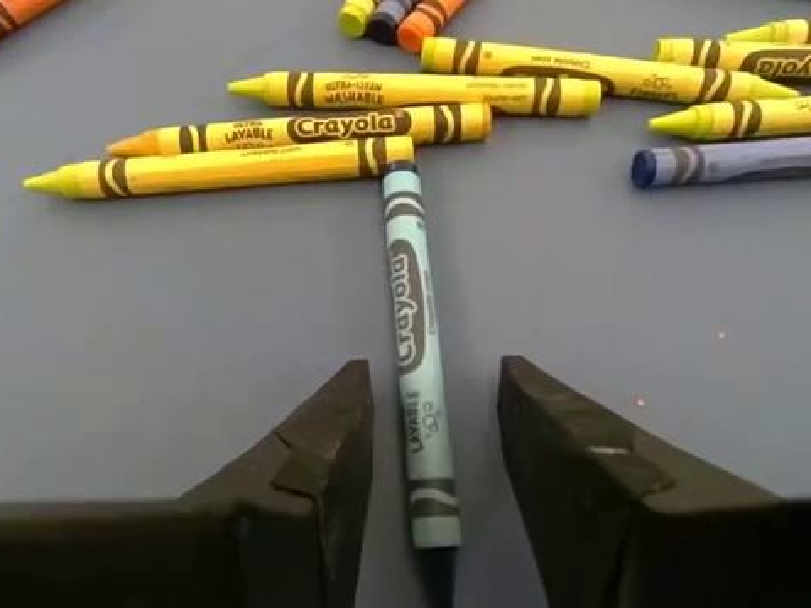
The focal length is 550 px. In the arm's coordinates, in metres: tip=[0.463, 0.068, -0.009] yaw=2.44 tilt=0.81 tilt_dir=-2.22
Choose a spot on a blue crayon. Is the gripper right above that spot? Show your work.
Blue crayon: pixel (779, 161)
Spot straight below the gripper: (431, 394)
Offset right in the image ~ 0.080 m
Offset up in the image ~ 0.052 m
Image right, in the arm's axes = (cos(yaw), sin(yaw)) = (cos(2.44), sin(2.44)) = (-0.764, 0.645)
Image up, in the arm's axes = (-sin(yaw), cos(yaw)) = (-0.645, -0.764)
Move = offset right * image right + offset up * image up = 0.080 * (-0.764, 0.645) + 0.052 * (-0.645, -0.764) = (-0.095, 0.012) m
New position = tip + move = (0.463, 0.068) + (-0.095, 0.012) = (0.368, 0.080) m
Length of the move = sqrt((-0.095)**2 + 0.012**2) = 0.096 m
Lined up (within 0.02 m)? 0.096 >= 0.02, so no
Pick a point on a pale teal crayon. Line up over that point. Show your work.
Pale teal crayon: pixel (413, 365)
Spot straight below the gripper: (431, 394)
Offset right in the image ~ -0.004 m
Offset up in the image ~ 0.005 m
Image right, in the arm's axes = (cos(yaw), sin(yaw)) = (cos(2.44), sin(2.44)) = (-0.764, 0.645)
Image up, in the arm's axes = (-sin(yaw), cos(yaw)) = (-0.645, -0.764)
Move = offset right * image right + offset up * image up = -0.004 * (-0.764, 0.645) + 0.005 * (-0.645, -0.764) = (0.000, -0.006) m
New position = tip + move = (0.463, 0.068) + (0.000, -0.006) = (0.463, 0.062) m
Length of the move = sqrt(0.000**2 + (-0.006)**2) = 0.006 m
Already lined up (within 0.02 m)? 0.006 < 0.02, so yes
